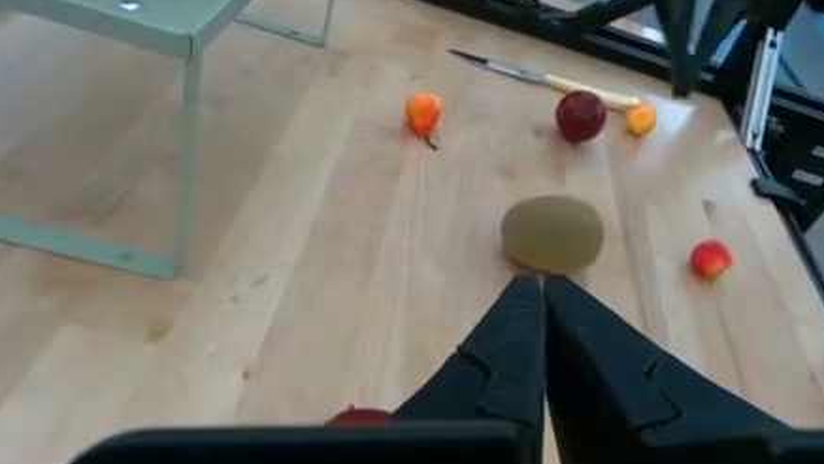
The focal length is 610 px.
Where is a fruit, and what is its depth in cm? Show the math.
Position in the image: (581, 108)
Opposite edges: (558, 127), (603, 104)
Size in the image = √((603 − 558)² + (127 − 104)²) = 51 px
True size ≈ 4.7 cm
Depth = focal length × true size / size in the image = 610 × 4.7 / 51 = 56.2 cm
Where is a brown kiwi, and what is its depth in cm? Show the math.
Position in the image: (553, 229)
Opposite edges: (502, 234), (604, 234)
Size in the image = 604 − 502 = 102 px
True size ≈ 7.1 cm
Depth = focal length × true size / size in the image = 610 × 7.1 / 102 = 42.5 cm
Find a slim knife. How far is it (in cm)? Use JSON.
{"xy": [527, 72], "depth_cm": 66.7}
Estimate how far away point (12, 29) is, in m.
0.46
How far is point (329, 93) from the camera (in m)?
0.53
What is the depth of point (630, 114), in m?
0.64
